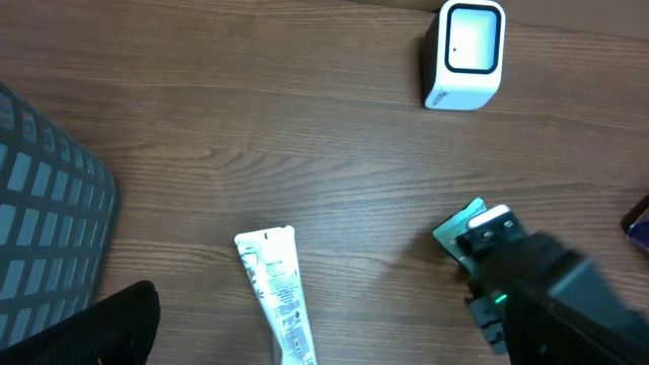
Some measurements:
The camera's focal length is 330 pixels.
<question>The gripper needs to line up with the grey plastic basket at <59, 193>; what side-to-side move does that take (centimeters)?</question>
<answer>21.8 centimeters to the left.</answer>
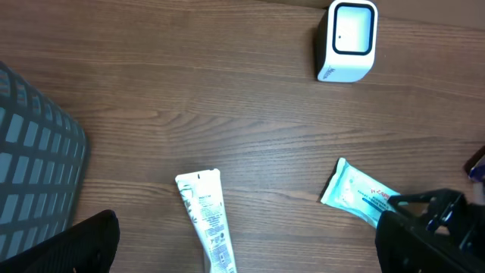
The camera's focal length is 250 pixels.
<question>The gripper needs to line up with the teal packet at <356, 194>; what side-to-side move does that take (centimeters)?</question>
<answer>18.7 centimeters to the right.</answer>
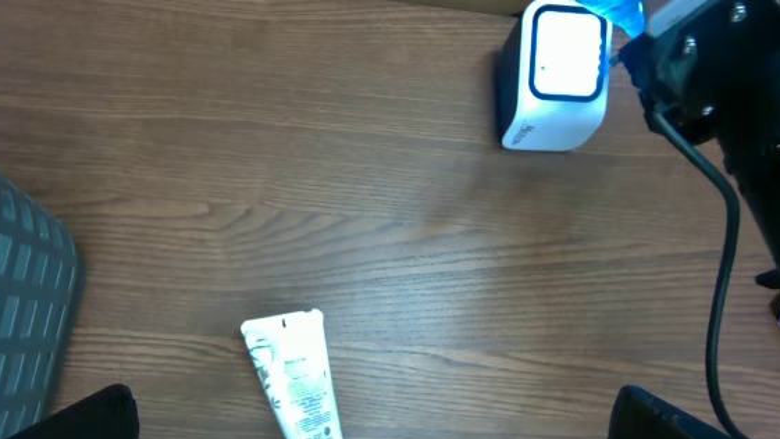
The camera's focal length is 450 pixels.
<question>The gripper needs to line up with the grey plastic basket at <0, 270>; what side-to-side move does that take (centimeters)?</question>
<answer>21.9 centimeters to the left.</answer>
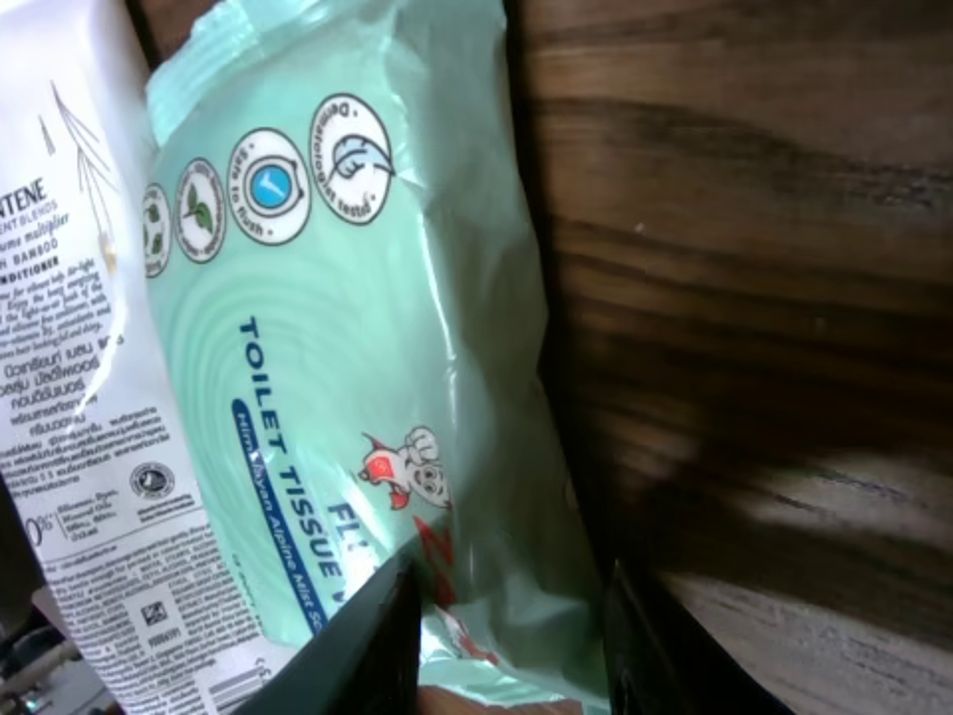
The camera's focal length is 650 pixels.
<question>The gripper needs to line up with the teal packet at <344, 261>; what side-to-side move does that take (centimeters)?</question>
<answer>2.0 centimeters to the left.</answer>
